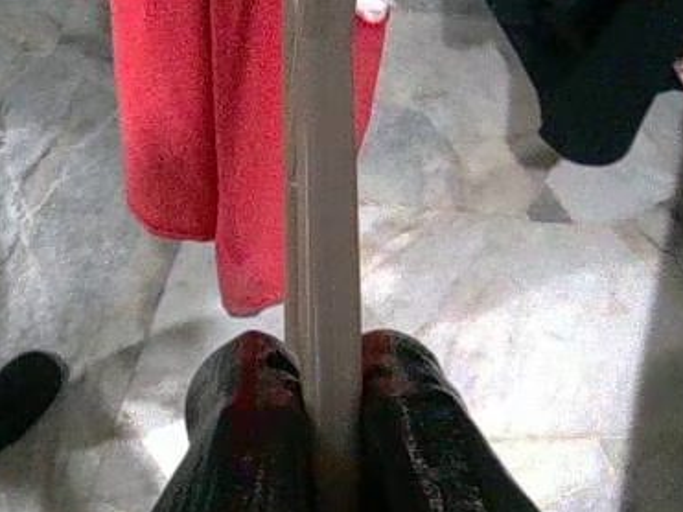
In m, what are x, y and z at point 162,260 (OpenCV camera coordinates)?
(-0.199, 0.006, 0.803)

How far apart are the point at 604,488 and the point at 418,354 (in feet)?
2.447

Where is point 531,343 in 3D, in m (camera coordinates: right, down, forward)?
(0.200, 0.096, 0.813)

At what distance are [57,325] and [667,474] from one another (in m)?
0.648

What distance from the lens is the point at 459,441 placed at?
69 millimetres

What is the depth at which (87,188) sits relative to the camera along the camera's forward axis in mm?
835

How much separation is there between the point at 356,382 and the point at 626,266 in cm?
84.7

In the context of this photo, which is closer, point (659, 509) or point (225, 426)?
point (225, 426)

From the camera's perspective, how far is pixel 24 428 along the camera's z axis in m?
0.703

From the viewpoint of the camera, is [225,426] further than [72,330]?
No

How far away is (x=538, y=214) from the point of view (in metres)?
0.883

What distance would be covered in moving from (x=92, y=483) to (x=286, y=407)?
2.303ft

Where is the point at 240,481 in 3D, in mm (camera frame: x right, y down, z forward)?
(-9, 20, 63)

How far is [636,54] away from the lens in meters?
0.635

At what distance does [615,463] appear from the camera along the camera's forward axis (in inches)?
30.04

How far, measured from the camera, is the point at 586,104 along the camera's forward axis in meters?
0.704

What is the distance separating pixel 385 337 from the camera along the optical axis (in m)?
0.086

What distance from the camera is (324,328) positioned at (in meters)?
0.079

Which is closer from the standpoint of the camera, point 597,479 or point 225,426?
point 225,426

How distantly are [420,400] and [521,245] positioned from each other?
81.3 centimetres
